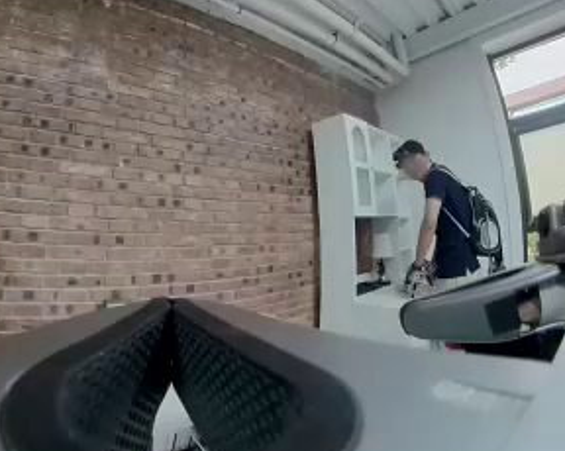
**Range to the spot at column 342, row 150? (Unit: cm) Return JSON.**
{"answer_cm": 185.0}

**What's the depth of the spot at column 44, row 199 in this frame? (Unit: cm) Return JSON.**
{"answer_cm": 85.8}

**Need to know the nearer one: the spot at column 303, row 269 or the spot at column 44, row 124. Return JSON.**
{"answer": "spot at column 44, row 124"}

